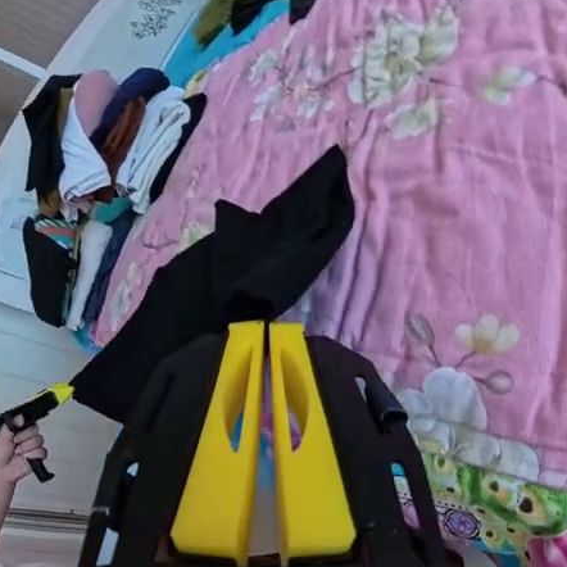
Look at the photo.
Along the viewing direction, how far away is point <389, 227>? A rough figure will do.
approx. 33 cm
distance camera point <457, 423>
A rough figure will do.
approx. 23 cm
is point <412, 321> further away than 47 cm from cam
no
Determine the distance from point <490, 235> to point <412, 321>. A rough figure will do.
approx. 9 cm
